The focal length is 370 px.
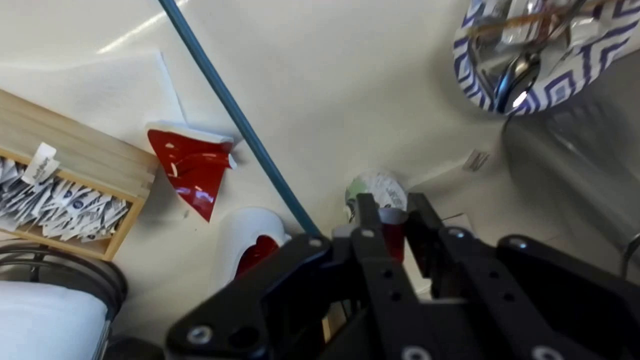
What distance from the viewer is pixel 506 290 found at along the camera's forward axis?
9.1cm

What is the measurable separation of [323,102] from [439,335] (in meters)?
0.27

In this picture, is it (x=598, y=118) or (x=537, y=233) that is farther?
(x=537, y=233)

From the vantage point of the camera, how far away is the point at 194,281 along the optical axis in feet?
1.55

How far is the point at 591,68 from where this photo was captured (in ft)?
1.02

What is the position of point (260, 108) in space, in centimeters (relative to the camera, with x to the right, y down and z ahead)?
(-5.6, -6.5, 32.9)

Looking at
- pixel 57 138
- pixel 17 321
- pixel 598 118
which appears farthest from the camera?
pixel 17 321

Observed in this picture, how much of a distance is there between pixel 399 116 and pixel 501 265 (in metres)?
0.27

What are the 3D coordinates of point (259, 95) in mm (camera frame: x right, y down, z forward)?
(-55, -75, 321)

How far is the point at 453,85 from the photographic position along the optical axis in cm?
34.1

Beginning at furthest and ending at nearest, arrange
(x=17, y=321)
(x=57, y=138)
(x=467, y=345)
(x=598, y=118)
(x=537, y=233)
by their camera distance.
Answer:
1. (x=537, y=233)
2. (x=17, y=321)
3. (x=598, y=118)
4. (x=57, y=138)
5. (x=467, y=345)

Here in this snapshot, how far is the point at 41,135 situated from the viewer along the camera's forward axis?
0.28 m

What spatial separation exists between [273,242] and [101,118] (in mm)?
201

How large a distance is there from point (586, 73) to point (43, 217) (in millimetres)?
468

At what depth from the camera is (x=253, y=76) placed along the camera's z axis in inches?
12.18

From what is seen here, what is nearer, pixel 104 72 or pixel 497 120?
pixel 104 72

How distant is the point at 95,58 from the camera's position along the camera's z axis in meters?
0.28

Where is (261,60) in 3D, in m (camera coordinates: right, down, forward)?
(-0.050, -0.100, 0.302)

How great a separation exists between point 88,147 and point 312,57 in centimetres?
19.9

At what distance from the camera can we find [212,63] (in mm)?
298

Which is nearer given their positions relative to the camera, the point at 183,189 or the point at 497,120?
the point at 183,189

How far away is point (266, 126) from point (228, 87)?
0.161ft

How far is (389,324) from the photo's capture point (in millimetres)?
77
